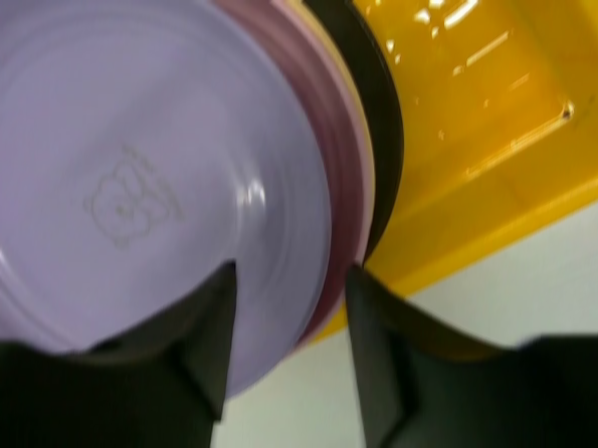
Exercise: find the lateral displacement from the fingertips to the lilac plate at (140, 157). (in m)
Left 0.059 m
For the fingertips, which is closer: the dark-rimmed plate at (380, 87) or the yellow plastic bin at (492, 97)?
The dark-rimmed plate
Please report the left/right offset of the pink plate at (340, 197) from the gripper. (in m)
Right 0.019 m
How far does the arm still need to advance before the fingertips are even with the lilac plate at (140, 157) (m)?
0.037 m
